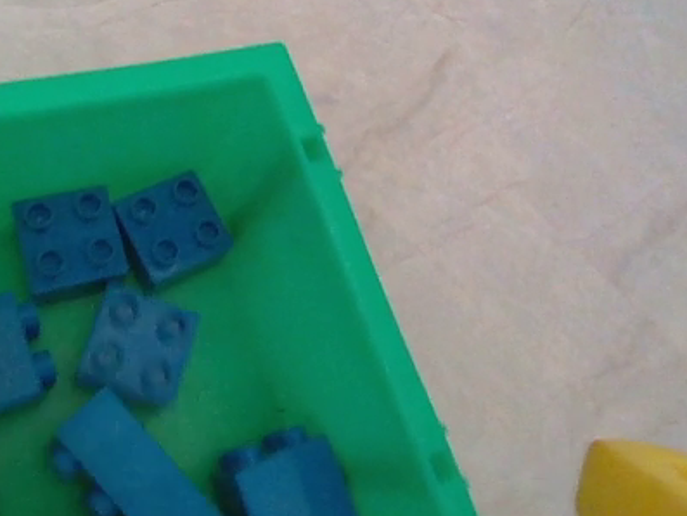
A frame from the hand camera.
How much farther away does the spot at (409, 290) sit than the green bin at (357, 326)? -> 3.7 inches
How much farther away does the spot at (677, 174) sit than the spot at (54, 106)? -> 7.7 inches
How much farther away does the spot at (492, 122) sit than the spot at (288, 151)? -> 5.1 inches
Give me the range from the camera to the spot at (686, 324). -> 13.0 inches
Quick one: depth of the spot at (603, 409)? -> 11.8 inches
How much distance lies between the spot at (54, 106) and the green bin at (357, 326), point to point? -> 3.8 inches
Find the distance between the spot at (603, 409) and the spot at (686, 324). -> 2.6 inches
